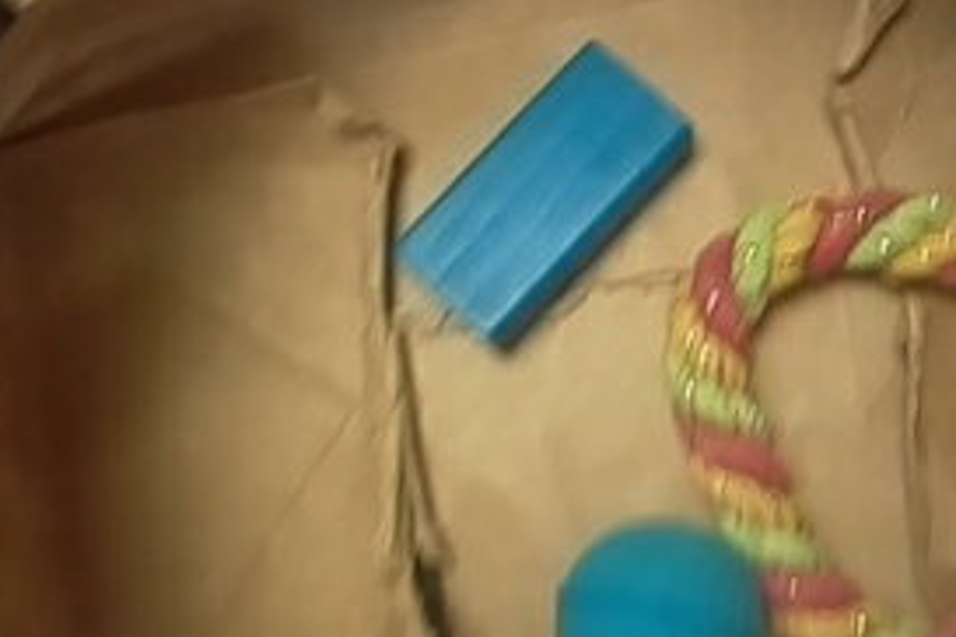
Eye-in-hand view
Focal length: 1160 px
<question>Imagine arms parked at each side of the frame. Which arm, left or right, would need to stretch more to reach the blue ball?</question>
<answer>Left</answer>
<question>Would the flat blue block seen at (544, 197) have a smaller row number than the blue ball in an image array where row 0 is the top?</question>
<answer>Yes</answer>
